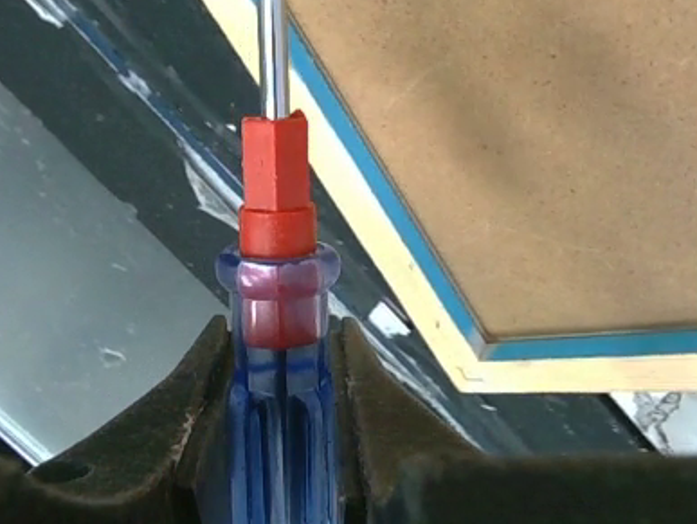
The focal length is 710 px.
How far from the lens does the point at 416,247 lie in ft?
0.69

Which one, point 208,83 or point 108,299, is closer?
point 208,83

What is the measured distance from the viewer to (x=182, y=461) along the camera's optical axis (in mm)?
73

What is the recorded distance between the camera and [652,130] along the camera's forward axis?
0.520ft

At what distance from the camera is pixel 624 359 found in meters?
0.20

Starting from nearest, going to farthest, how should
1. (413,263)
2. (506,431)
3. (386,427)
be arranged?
(386,427)
(413,263)
(506,431)

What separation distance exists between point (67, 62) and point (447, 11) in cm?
15.0

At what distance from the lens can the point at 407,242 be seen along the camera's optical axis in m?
0.21

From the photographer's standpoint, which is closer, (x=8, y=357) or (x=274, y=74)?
(x=274, y=74)

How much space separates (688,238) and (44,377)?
43.8cm

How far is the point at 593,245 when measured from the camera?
187 mm

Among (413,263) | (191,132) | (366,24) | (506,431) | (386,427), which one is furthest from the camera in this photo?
(506,431)

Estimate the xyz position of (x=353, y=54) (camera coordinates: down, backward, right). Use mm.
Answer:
(-54, -181, 1)

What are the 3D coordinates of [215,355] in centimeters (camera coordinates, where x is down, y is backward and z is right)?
(1.5, -11.2, -2.1)

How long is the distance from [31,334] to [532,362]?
344 millimetres

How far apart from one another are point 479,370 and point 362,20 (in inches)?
4.50

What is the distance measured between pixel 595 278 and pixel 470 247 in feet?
0.12

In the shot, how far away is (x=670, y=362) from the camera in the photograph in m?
0.19

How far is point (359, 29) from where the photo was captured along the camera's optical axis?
17.6 cm

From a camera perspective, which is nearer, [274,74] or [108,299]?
[274,74]

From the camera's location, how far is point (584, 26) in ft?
0.49

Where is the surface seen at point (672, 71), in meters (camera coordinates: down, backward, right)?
(-0.040, -0.148, 0.068)
